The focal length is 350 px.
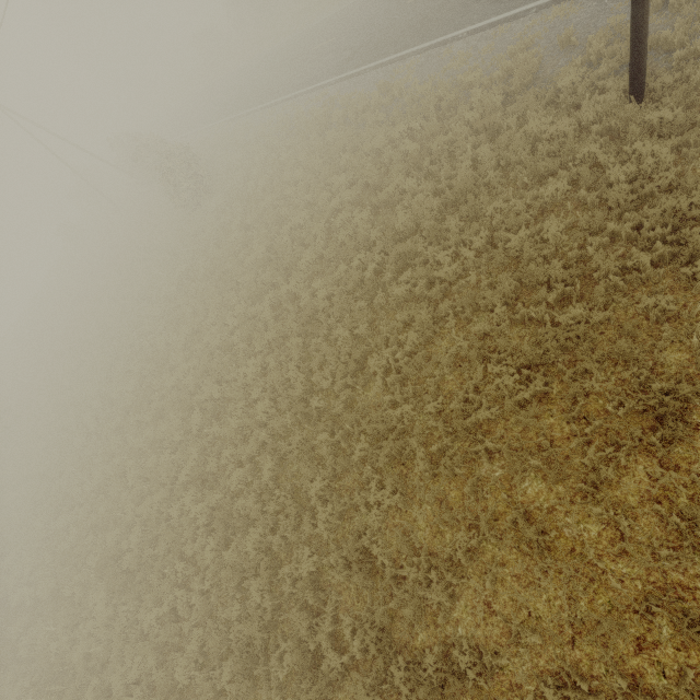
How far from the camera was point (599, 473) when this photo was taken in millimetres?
5523

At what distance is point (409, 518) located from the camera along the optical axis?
703 cm

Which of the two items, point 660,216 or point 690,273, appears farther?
point 660,216

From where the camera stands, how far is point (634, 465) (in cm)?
547

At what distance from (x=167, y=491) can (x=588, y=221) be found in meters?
13.4

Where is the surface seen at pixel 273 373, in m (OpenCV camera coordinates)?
(-2.26, 0.70, 10.39)

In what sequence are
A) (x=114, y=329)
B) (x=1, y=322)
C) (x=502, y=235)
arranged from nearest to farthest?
(x=502, y=235)
(x=114, y=329)
(x=1, y=322)

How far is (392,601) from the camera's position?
624cm

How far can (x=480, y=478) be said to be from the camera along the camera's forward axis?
6492 millimetres

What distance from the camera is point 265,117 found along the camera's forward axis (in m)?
21.9

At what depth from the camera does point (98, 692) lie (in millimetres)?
9266

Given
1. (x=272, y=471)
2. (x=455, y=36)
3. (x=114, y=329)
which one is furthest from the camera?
(x=114, y=329)

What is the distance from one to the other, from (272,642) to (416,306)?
8.19 m

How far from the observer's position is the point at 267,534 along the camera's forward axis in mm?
8531

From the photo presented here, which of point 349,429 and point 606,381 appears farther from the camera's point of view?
point 349,429

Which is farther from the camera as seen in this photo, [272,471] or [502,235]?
[272,471]

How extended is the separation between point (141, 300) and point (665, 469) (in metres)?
23.4

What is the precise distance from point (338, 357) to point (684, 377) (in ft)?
23.2

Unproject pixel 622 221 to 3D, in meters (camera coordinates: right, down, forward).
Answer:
(5.43, -2.56, 6.97)
